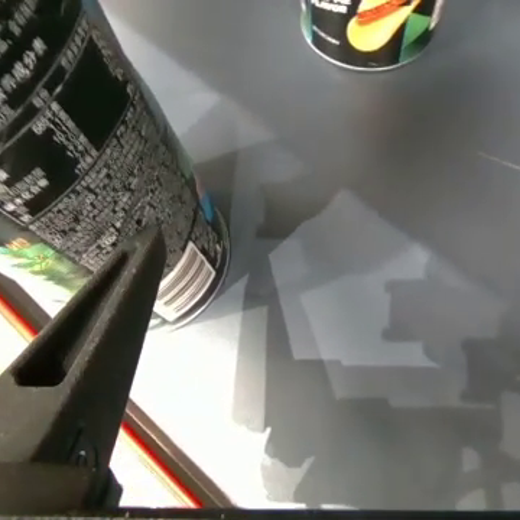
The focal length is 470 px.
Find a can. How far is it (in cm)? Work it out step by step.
Location: (367, 35)
Endpoints: (305, 35), (431, 35)
Apparent size = 431 - 305 = 126 px
True size ≈ 6.1 cm
Depth = focal length · true size / apparent size = 470 · 6.1 / 126 = 22.8 cm
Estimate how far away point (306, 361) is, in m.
0.190
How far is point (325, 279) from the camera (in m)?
0.198
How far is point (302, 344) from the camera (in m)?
0.192
